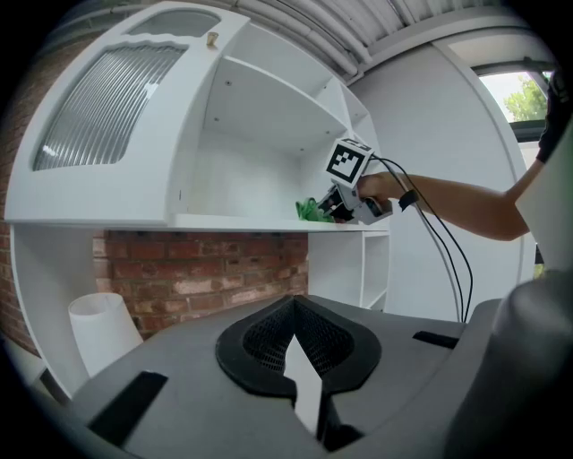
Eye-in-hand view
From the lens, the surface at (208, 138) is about 0.34 metres away.
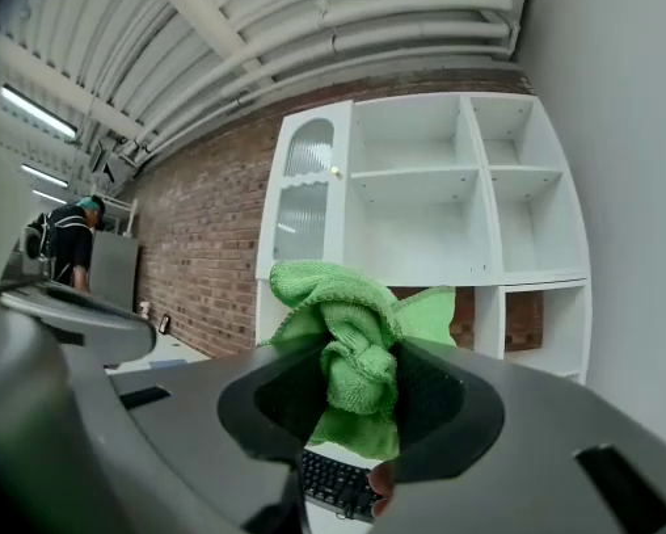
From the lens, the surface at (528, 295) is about 0.54 metres away.
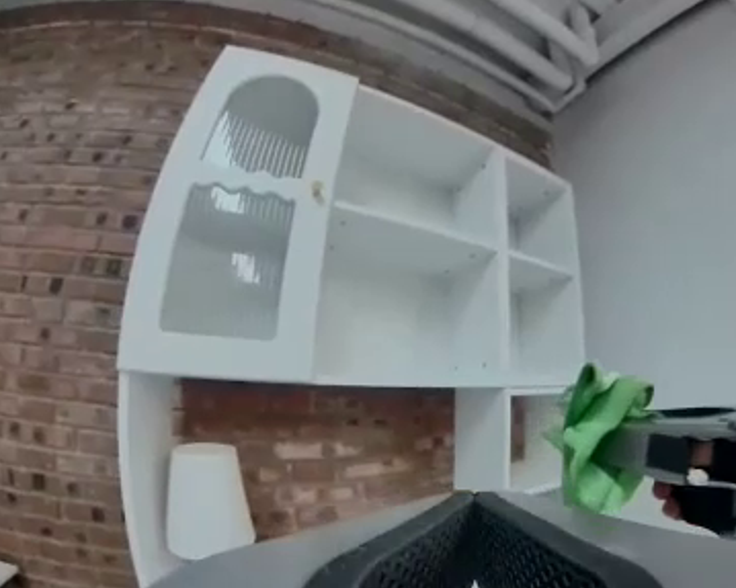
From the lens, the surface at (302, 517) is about 0.71 metres away.
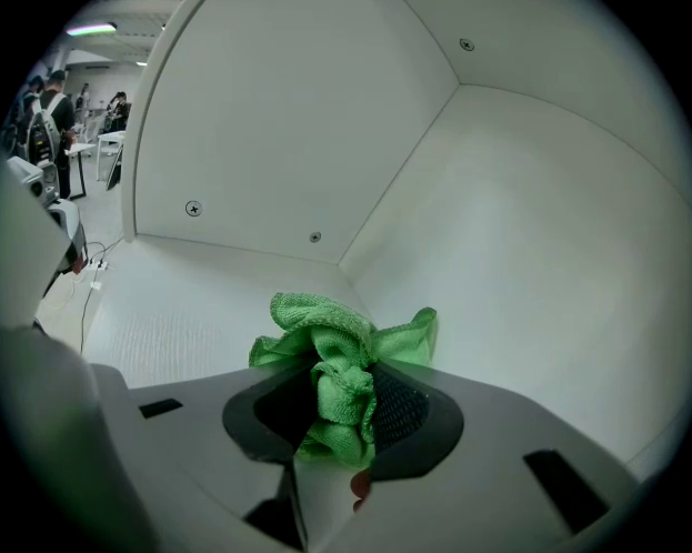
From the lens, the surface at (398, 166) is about 0.18 metres away.
